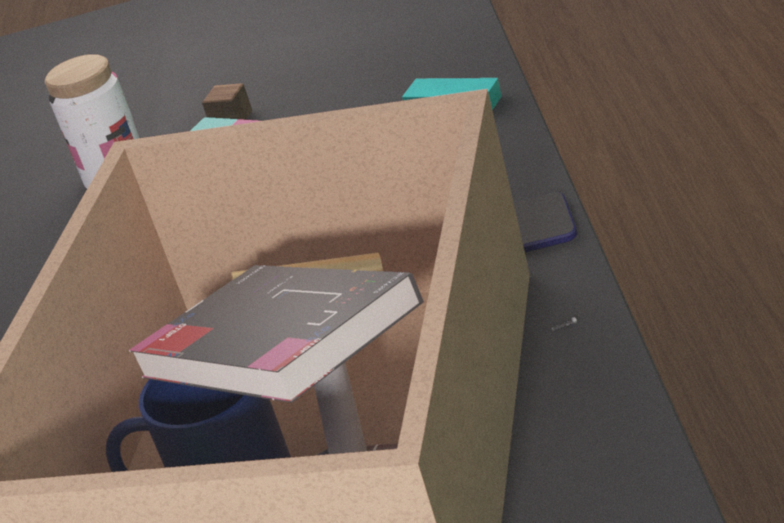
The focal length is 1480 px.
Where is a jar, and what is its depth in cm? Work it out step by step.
Location: (89, 110)
Edges: (62, 130), (127, 103)
Apparent span = sqrt((127 - 62)**2 + (130 - 103)**2) = 70 px
Physical span ~ 6.7 cm
Depth = focal length * physical span / apparent span = 1480 * 6.7 / 70 = 141.7 cm
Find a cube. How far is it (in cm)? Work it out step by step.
Location: (228, 102)
Edges: (202, 101), (249, 101)
Apparent span = 249 - 202 = 47 px
Physical span ~ 4.9 cm
Depth = focal length * physical span / apparent span = 1480 * 4.9 / 47 = 154.3 cm
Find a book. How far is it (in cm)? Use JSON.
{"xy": [277, 329], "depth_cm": 92.3}
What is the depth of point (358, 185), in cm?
113.6
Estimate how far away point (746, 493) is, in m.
1.828
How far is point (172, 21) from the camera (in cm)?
178.9
